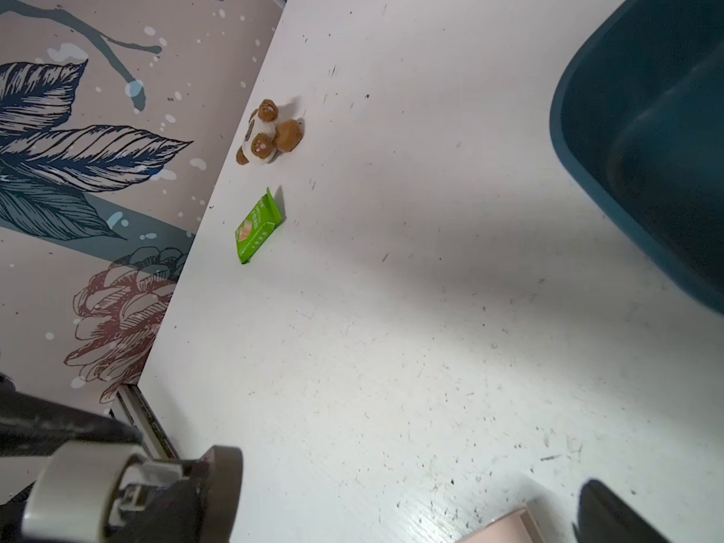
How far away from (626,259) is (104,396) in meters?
0.772

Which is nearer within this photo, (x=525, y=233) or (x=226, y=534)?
(x=226, y=534)

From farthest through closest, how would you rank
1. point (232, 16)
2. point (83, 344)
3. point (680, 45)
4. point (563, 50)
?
1. point (232, 16)
2. point (83, 344)
3. point (563, 50)
4. point (680, 45)

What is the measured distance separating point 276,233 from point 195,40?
41.5 centimetres

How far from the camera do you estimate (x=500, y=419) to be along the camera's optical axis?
222 millimetres

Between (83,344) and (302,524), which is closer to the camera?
(302,524)

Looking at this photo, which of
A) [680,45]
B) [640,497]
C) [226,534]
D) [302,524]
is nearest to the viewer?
[226,534]

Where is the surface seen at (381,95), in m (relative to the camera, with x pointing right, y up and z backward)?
(0.022, 0.173, -0.404)

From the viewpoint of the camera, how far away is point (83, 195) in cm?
61.0

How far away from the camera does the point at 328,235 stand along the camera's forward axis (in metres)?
0.397

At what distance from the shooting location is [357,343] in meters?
0.324

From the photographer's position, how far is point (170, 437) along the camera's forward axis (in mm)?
505

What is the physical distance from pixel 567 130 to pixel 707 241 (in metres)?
0.086

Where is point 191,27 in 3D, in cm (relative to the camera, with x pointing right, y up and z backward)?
(-27.8, 37.8, -66.1)

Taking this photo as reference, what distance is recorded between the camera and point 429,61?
0.368 metres

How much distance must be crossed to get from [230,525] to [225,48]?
765 mm

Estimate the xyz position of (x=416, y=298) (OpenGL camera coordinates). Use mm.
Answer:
(44, -20, -295)

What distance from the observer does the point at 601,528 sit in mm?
78

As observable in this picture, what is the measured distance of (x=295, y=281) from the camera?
1.352ft

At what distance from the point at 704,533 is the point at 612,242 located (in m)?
0.134

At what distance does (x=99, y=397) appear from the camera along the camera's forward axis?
665 millimetres

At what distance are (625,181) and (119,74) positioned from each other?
69.5 cm

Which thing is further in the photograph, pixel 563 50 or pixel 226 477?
pixel 563 50
